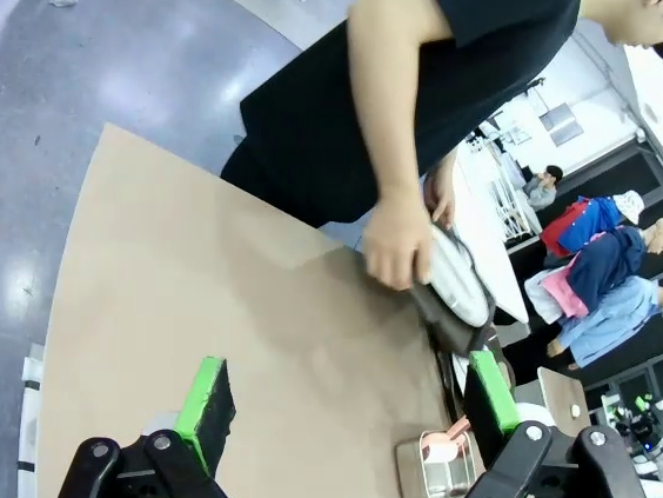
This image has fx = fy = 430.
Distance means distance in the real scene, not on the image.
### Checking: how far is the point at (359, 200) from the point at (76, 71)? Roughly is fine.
~142 cm.

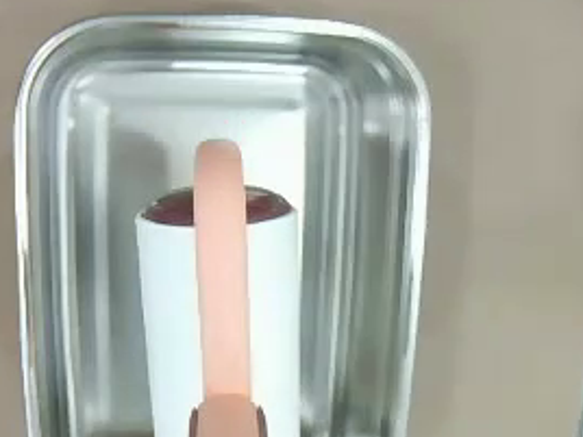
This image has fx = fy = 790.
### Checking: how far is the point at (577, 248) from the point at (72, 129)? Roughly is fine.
~22 cm.

